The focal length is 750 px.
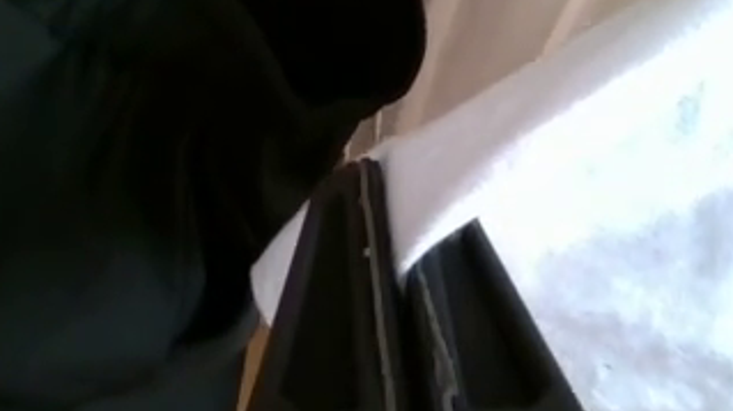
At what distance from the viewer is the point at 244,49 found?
231 mm

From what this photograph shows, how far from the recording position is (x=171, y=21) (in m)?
0.21

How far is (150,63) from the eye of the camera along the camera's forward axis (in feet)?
0.73

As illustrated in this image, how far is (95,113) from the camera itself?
21.7 cm

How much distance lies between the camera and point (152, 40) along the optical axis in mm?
215

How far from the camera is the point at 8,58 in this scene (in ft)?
0.63

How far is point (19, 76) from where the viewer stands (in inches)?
7.64

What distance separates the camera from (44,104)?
7.96 inches

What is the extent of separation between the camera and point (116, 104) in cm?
22.3
